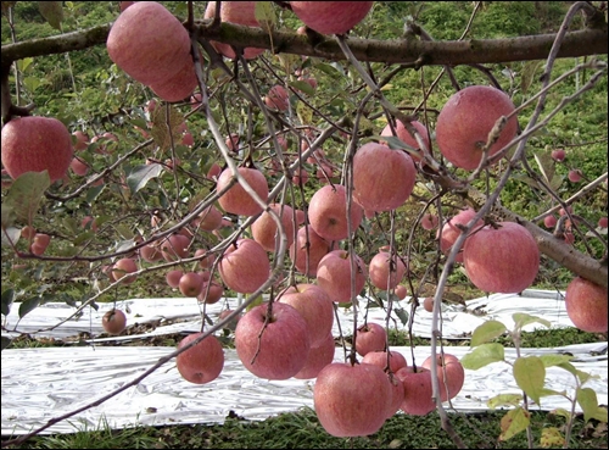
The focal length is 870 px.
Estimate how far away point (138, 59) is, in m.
0.93
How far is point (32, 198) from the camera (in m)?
0.93
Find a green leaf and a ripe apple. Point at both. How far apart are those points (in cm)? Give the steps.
Green leaf: pixel (530, 376), depth: about 91.0 cm
Ripe apple: pixel (473, 125), depth: about 95.2 cm
Gap across the image: about 27.3 cm
Depth gap = 95.2 - 91.0 = 4.2 cm
Distance = sqrt(gap across the image^2 + depth gap^2) = sqrt(27.3^2 + 4.2^2) = 27.6 cm
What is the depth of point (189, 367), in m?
1.24
